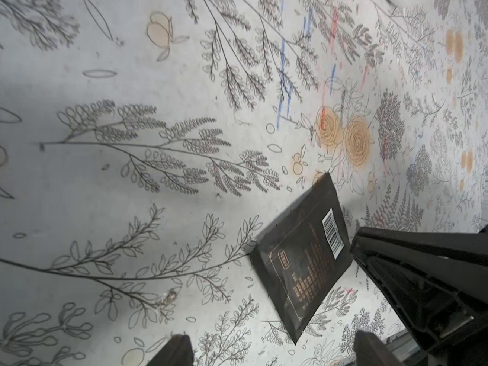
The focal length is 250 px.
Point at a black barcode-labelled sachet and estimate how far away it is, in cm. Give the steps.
Position in the image: (335, 241)
Edge pixels: (326, 214), (339, 254)
Apparent size = sqrt((339 - 326)**2 + (254 - 214)**2) = 42 px
Physical size ~ 3.3 cm
Distance from the camera = focal length * physical size / apparent size = 250 * 3.3 / 42 = 19.6 cm
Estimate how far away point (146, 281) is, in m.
0.113
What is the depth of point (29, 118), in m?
0.085
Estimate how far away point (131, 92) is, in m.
0.104
